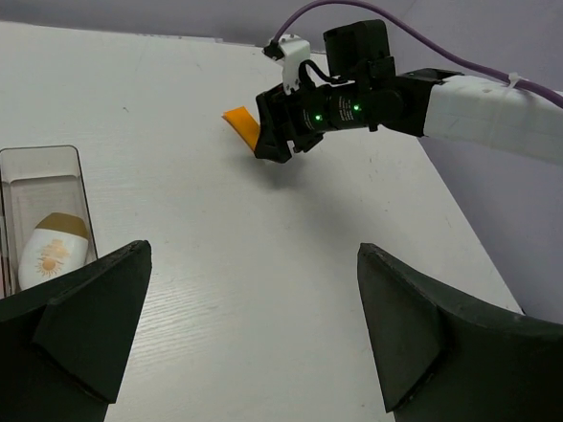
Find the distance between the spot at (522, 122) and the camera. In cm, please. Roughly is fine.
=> 33 centimeters
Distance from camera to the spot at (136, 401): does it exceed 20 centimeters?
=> yes
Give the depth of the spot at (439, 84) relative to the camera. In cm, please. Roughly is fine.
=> 37 centimeters
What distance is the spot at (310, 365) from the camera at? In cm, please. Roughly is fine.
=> 47 centimeters
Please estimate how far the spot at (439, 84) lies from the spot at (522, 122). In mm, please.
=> 81 millimeters
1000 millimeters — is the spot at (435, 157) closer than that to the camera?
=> yes
